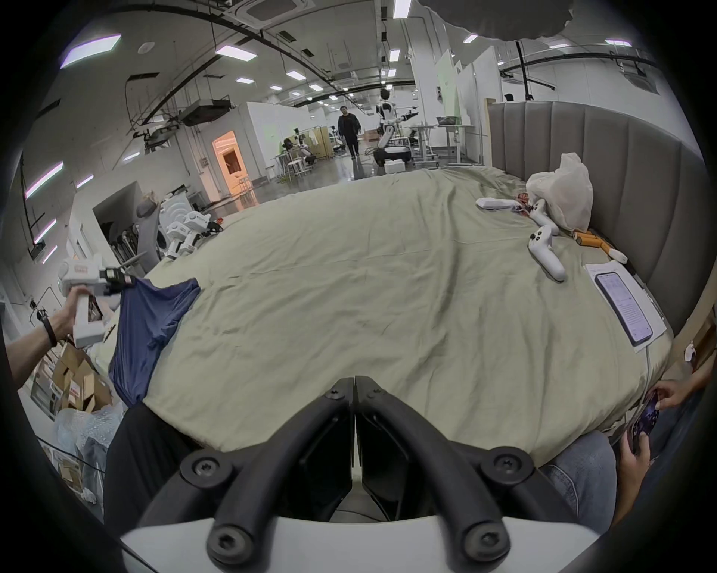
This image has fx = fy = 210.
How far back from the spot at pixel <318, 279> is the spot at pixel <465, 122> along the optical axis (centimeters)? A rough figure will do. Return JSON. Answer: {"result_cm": 207}
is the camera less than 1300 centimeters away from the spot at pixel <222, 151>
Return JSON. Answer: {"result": true}
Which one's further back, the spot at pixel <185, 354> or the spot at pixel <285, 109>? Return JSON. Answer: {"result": "spot at pixel <285, 109>"}
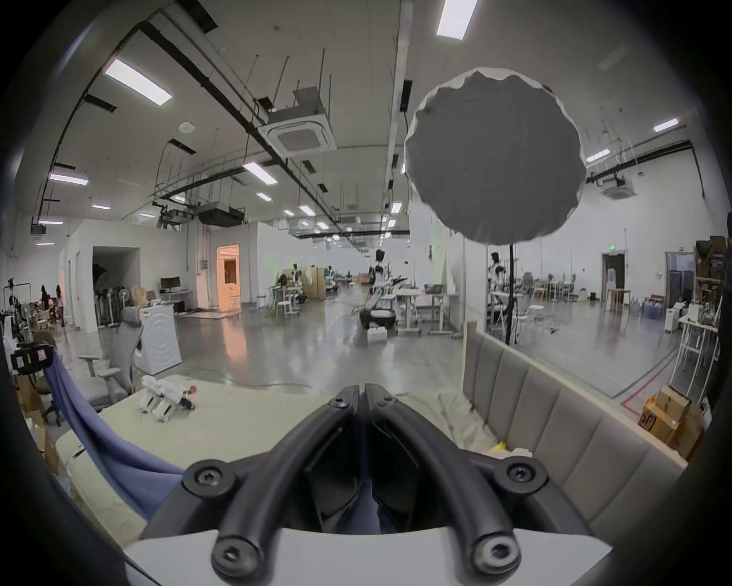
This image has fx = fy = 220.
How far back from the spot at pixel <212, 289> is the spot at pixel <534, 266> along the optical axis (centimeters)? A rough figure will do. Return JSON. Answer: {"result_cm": 106}
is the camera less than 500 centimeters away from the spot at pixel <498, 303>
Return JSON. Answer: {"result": true}
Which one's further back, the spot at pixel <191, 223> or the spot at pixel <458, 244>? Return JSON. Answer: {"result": "spot at pixel <191, 223>"}
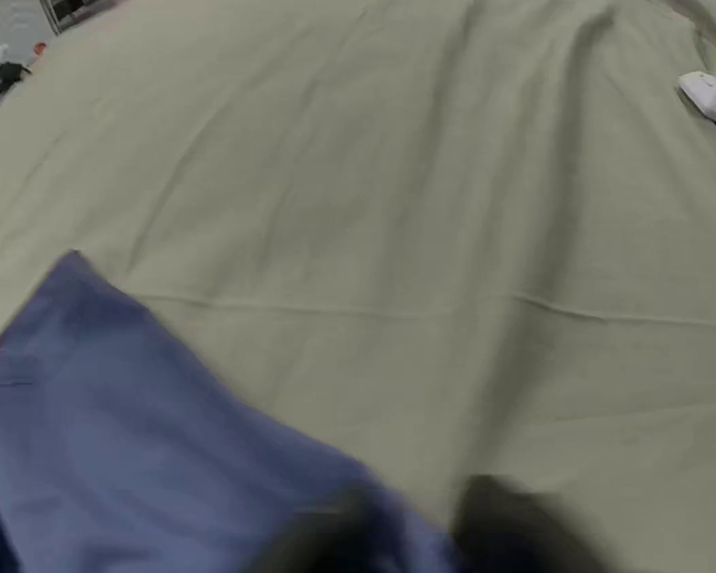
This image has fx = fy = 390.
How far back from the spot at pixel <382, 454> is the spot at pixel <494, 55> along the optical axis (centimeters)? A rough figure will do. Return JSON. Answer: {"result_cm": 11}
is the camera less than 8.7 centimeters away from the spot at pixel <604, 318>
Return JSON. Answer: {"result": false}
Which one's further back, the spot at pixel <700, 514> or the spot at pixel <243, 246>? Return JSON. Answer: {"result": "spot at pixel <243, 246>"}
